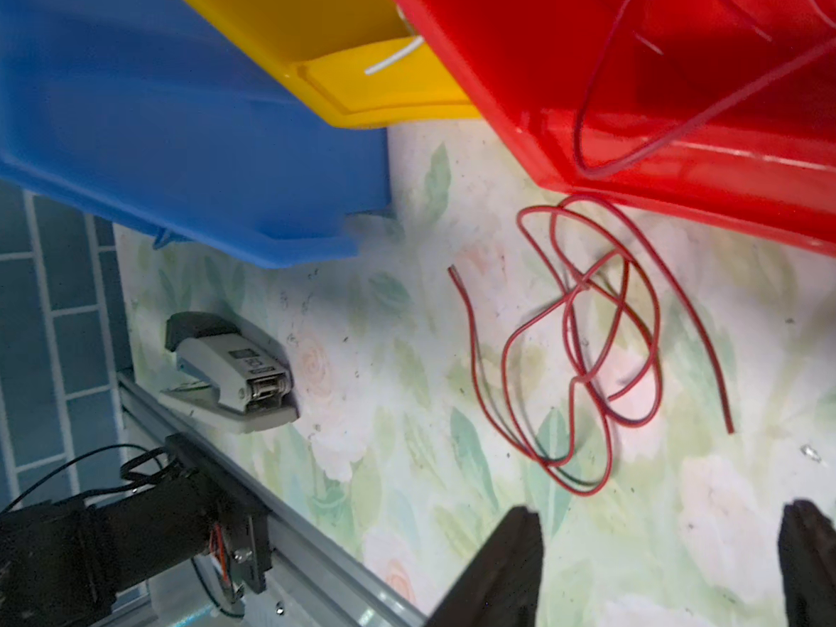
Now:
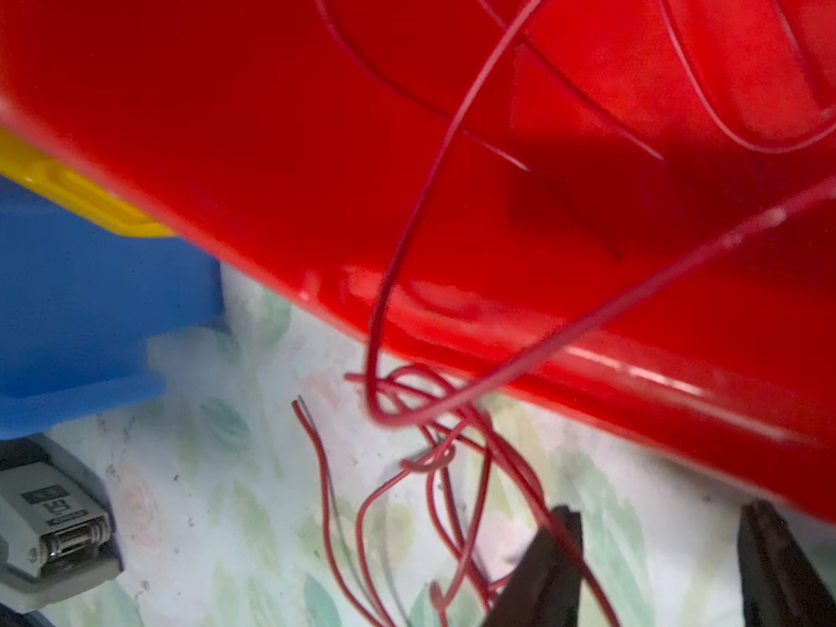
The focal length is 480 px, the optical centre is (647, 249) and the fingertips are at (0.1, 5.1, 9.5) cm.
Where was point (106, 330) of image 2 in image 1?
[315, 204]
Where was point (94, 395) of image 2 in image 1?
[318, 247]
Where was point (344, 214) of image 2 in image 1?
[545, 75]
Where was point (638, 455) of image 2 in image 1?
[735, 288]
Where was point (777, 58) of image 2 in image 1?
out of view
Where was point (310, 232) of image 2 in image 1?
[526, 83]
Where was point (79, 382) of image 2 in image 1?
[309, 235]
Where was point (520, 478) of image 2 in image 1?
[634, 315]
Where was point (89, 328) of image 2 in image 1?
[311, 198]
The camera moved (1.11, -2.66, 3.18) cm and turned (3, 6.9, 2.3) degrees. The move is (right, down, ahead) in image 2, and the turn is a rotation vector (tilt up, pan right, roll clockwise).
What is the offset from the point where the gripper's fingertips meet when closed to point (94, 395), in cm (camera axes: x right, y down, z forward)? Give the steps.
Same point in image 1: (318, 247)
Lens distortion: small
Corrected for the turn = (318, 247) rotated by (-3, -6.9, -2.3) degrees = (225, 289)
Shift in x = 225 - 94 = 131 px
Pixels from centre = 225 - 647 = -422 px
Depth = (focal length × move right - pixels from centre × move ahead) / shift = (480 × 1.11 - (-422) × 3.18) / 131 = (532.8 - (-1341.96)) / 131 = 1874.76 / 131 = 14.3 cm
Right of the camera ≈ -16.6 cm
Down from the camera ≈ 4.0 cm
Offset = (right, down, depth) - fingertips = (-16.6, 4.0, 14.3) - (0.1, 5.1, 9.5) = (-16.7, -1.1, 4.8) cm
If I closed now, would that point be between the fingertips? no
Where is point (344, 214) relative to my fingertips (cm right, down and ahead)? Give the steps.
Same point in image 1: (545, 75)
Lens distortion: small
Corrected for the turn = (545, 75) rotated by (-3, -6.9, -2.3) degrees = (478, 103)
Shift in x = 478 - 344 = 134 px
Pixels from centre = 478 - 647 = -169 px
Depth = (focal length × move right - pixels from centre × move ahead) / shift = (480 × 1.11 - (-169) × 3.18) / 134 = (532.8 - (-537.42)) / 134 = 1070.22 / 134 = 8.0 cm
Right of the camera = (x - centre x) × depth / focal length = (344 - 647) × 8.0 / 480 = -5.0 cm
Down from the camera = (y - centre y) × depth / focal length = (214 - 249) × 8.0 / 480 = -0.6 cm
Offset = (right, down, depth) - fingertips = (-5.0, -0.6, 8.0) - (0.1, 5.1, 9.5) = (-5.1, -5.7, -1.5) cm
If I closed now, would that point be between the fingertips? no
